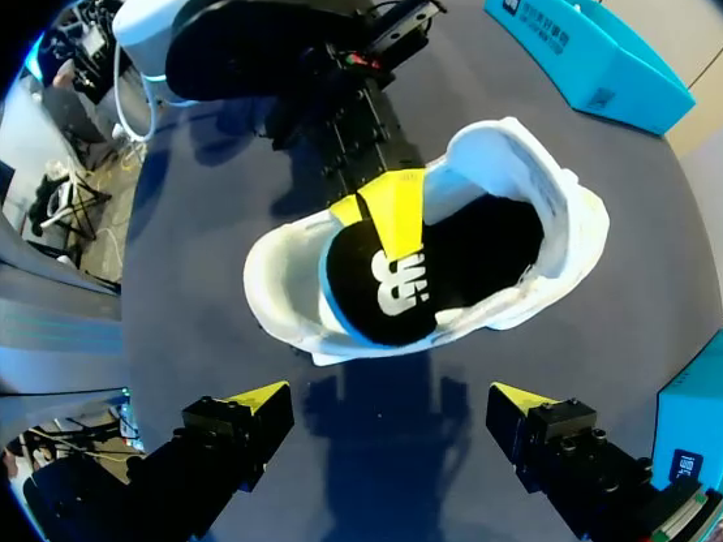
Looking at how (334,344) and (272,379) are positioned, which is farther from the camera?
(272,379)

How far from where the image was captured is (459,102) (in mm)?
265

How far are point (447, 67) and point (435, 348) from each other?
35.5 cm

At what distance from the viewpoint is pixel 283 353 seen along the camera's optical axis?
0.217 m

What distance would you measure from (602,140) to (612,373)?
317 millimetres

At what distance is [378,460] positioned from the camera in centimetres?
18.9

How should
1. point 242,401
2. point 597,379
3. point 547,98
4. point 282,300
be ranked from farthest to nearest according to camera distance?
point 547,98
point 597,379
point 282,300
point 242,401

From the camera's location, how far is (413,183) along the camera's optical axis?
0.118m

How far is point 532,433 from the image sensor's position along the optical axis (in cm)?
5.9

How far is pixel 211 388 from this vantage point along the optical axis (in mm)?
215

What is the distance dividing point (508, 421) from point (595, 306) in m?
0.219

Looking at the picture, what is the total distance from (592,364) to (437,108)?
319 mm

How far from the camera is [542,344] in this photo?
0.197 metres

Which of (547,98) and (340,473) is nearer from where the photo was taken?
(340,473)

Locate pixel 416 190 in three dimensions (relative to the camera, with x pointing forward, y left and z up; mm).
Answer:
(118, -24, 36)

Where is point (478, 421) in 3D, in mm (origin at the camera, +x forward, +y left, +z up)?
(188, -95, -125)

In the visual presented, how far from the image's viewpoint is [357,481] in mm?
185

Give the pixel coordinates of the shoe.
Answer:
[529,202]
